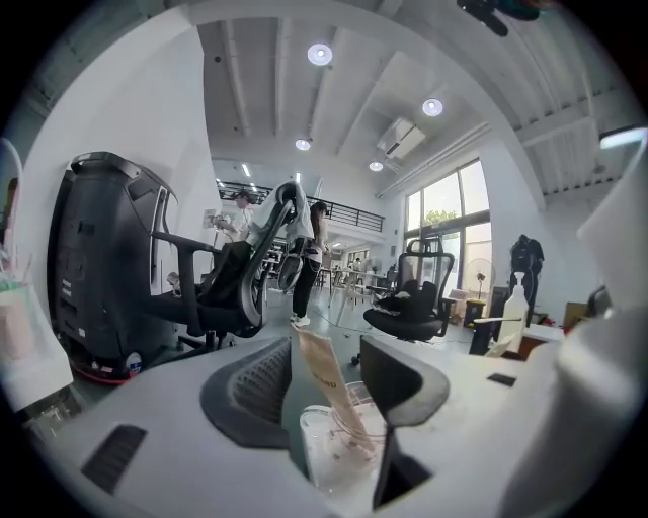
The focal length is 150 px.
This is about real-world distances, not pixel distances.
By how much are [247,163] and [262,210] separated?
6671 mm

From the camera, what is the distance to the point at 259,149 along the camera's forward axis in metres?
5.179

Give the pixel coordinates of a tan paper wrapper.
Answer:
(324, 380)

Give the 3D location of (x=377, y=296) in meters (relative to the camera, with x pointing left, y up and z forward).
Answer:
(-0.415, -0.300, 1.186)

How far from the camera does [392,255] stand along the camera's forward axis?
5.447 m

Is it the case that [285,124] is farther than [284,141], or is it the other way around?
[284,141]

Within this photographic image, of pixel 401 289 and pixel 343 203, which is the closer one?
pixel 401 289

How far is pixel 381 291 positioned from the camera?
1.256m

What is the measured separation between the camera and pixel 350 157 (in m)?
5.588

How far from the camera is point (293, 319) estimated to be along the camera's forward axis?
187.1 cm

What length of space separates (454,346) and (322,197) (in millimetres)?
6150

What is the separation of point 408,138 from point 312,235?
16.583 feet

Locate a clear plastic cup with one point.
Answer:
(338,449)

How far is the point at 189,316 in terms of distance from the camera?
0.438 meters

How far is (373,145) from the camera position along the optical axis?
4.746 meters

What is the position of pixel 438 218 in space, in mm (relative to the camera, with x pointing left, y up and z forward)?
(-3530, 1322, 4051)

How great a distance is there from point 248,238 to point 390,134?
5.285 meters

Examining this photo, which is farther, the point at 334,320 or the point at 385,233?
the point at 385,233

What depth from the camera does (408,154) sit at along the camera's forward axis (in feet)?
14.101
